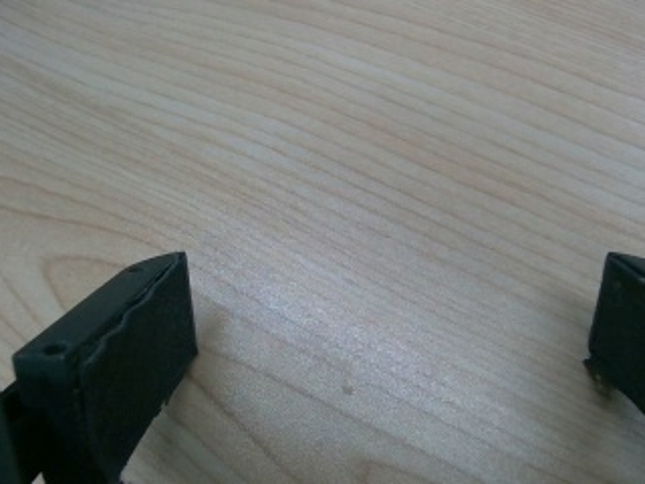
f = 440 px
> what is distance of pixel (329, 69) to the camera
134 mm
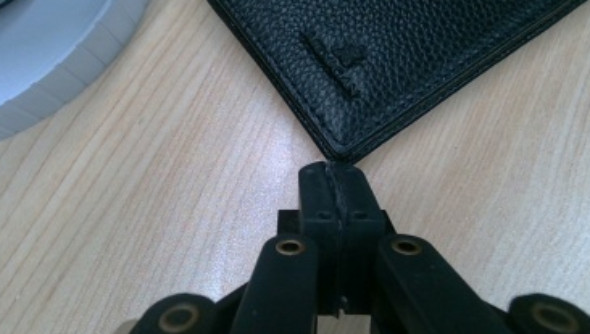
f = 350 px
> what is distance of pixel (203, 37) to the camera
132 mm
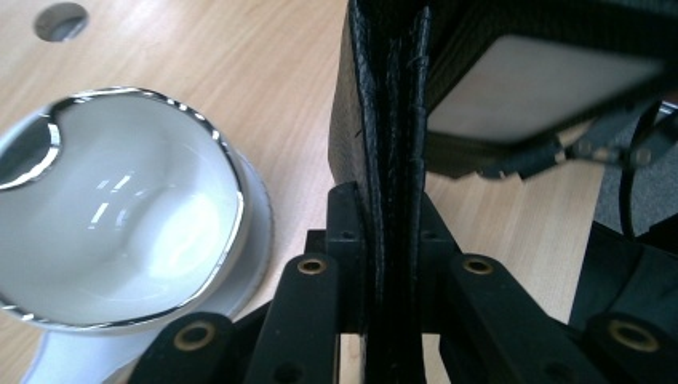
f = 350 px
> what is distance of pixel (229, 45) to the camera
325 mm
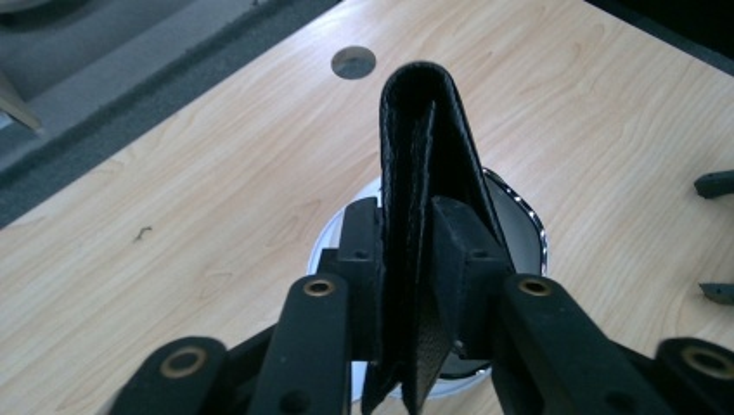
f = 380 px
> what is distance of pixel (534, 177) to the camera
335 mm
